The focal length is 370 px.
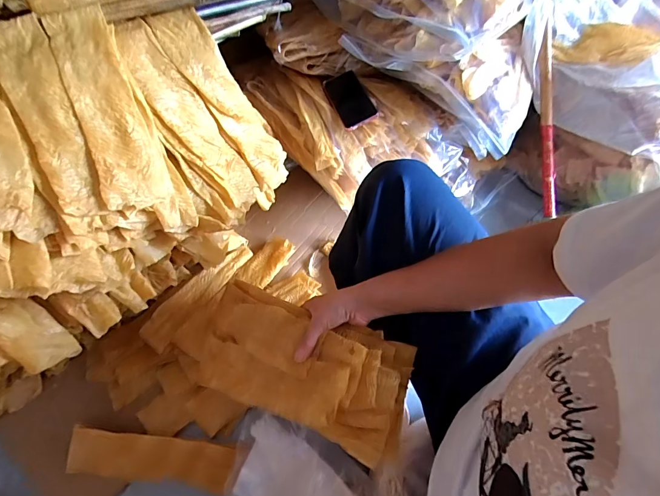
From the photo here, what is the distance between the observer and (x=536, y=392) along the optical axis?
247mm

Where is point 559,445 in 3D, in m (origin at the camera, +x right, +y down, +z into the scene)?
(0.123, 0.106, 0.203)

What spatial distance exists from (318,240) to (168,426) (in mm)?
479

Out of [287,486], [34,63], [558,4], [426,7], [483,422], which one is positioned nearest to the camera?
[483,422]

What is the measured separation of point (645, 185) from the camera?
2.444 feet

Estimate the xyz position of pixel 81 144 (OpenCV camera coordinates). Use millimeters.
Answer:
(-327, -136, 482)

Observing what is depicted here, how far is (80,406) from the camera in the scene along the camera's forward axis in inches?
28.45

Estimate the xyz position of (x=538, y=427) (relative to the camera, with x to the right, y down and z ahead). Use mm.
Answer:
(127, 109, 229)

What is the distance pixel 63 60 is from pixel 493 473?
0.687m

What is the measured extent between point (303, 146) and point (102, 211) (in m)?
0.459

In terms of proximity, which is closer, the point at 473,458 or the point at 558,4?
the point at 473,458

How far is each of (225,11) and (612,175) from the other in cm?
83.0

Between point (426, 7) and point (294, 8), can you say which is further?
point (294, 8)

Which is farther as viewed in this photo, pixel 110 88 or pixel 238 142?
pixel 238 142

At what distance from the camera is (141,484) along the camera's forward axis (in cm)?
64.4

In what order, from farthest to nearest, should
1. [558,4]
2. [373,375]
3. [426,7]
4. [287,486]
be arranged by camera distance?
[558,4], [426,7], [287,486], [373,375]

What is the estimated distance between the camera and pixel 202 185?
0.546 m

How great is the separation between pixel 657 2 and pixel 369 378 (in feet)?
3.069

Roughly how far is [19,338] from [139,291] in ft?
0.495

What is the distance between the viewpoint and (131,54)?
55.6cm

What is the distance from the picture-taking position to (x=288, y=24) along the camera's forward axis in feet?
2.708

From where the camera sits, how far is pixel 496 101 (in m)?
0.712

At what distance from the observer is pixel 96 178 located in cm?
46.9
